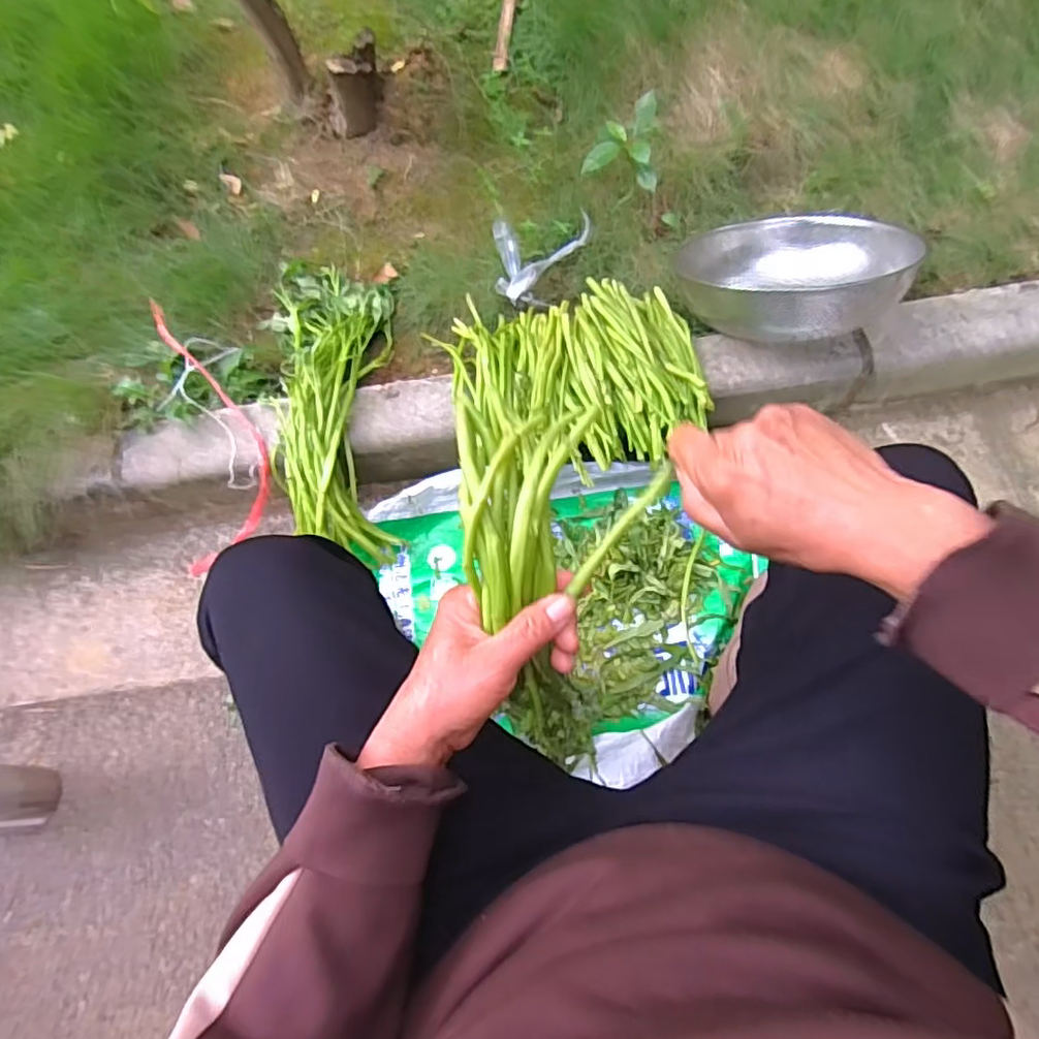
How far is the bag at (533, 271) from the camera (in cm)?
97.9
